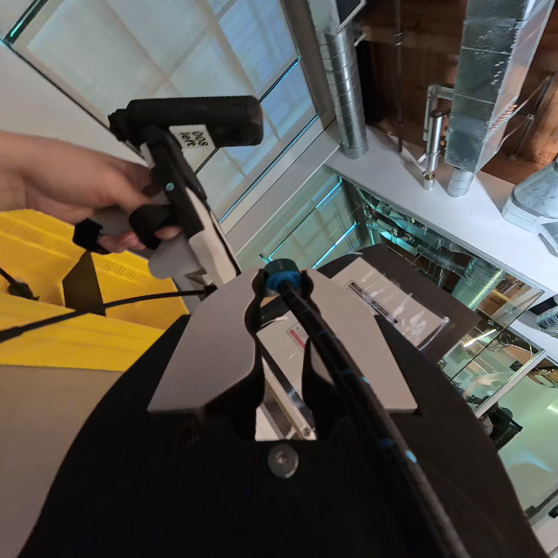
depth to point (551,122):
2.13 meters
point (507,237) distance from lens:
2.36 meters
point (0,52) distance from viewpoint:
1.76 meters
